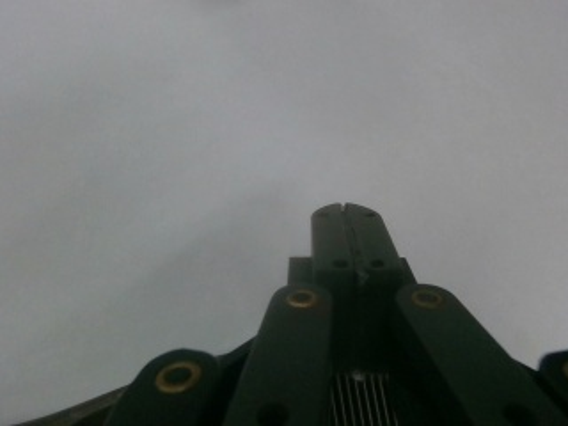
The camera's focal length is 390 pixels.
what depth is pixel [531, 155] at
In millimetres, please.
172 millimetres
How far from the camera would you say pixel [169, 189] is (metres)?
0.136 metres
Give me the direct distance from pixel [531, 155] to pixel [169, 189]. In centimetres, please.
16.0 centimetres
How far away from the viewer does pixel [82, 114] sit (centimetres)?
14.1 centimetres
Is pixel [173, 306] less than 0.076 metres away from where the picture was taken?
nope
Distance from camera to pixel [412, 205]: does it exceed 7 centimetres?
yep
